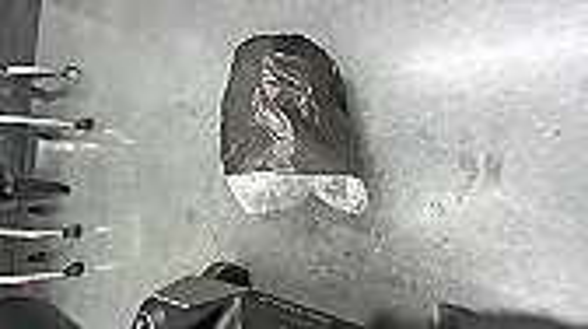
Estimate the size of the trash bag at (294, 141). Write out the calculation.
Real size ~ 31.3 cm
Edges: (294, 36), (294, 201)
Size in pixels = 201 - 36 = 165 px
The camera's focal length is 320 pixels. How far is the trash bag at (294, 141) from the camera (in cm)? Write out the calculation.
Distance = focal length * real size / size in pixels = 320 * 31.3 / 165 = 60.7 cm
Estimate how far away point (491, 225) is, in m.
0.539
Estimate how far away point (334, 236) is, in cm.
70.6
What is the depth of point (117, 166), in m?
1.340
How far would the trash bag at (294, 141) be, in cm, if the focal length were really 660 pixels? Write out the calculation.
Distance = focal length * real size / size in pixels = 660 * 31.3 / 165 = 125.2 cm
